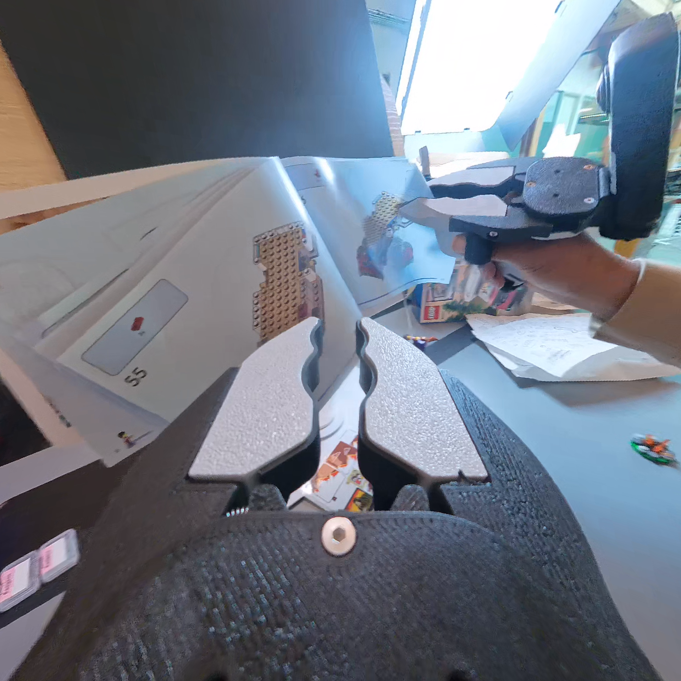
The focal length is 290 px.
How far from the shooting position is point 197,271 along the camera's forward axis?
0.166 m

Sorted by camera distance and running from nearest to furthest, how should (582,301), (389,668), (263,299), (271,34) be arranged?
(389,668) < (263,299) < (271,34) < (582,301)

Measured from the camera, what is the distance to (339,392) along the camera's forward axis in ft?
1.324

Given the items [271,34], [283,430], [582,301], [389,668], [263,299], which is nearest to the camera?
[389,668]

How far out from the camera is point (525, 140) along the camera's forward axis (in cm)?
54.1

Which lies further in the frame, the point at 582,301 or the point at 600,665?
the point at 582,301

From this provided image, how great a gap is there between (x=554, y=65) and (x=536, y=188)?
0.413m

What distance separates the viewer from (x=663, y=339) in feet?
0.773

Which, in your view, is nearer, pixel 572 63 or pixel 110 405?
pixel 110 405

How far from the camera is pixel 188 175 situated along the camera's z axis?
0.532 ft

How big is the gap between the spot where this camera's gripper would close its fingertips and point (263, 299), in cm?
6.7

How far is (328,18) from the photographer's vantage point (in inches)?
9.63

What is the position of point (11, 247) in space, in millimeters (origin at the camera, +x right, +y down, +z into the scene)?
(-142, -40, 123)

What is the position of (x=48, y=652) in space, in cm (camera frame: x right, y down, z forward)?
(-4.1, 4.4, 4.1)

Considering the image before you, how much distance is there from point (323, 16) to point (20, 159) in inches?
9.99

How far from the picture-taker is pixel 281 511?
0.053 m

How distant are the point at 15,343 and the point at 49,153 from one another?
95 millimetres

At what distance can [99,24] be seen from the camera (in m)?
0.150

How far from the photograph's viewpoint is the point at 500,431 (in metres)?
0.074

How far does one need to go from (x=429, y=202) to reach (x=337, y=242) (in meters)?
0.089

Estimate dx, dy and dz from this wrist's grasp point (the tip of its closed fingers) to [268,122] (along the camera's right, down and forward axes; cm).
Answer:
(-5.3, -15.2, 6.7)

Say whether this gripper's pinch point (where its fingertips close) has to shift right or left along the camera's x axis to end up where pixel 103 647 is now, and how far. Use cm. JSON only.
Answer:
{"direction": "left", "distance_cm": 3.1}

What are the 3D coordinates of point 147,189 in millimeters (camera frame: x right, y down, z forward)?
(-102, -79, 150)

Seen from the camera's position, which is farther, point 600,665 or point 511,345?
point 511,345

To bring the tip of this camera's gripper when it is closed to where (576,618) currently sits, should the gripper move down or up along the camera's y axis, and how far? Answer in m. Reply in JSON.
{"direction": "down", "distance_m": 0.049}

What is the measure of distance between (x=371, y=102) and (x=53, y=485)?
516 millimetres

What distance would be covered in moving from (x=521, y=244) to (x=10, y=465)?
584 mm
